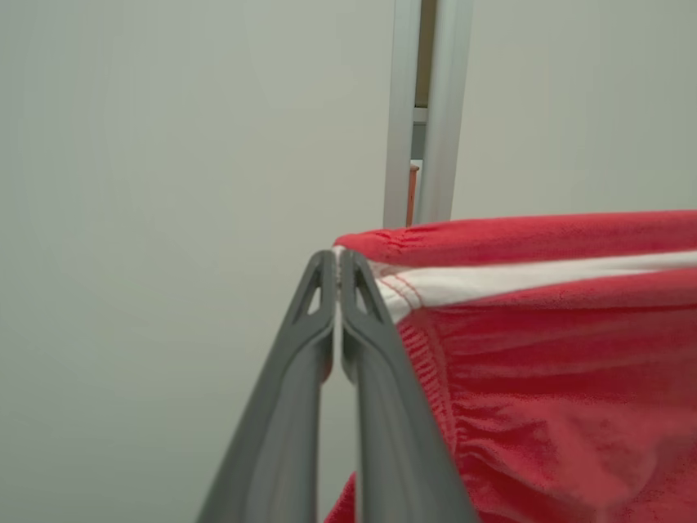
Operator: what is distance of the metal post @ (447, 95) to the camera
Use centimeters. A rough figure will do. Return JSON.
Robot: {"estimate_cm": 45}
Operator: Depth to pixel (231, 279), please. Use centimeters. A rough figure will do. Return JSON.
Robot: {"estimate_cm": 46}
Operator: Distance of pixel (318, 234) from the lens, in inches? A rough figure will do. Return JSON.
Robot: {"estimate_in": 18}
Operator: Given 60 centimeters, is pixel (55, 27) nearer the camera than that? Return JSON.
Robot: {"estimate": true}
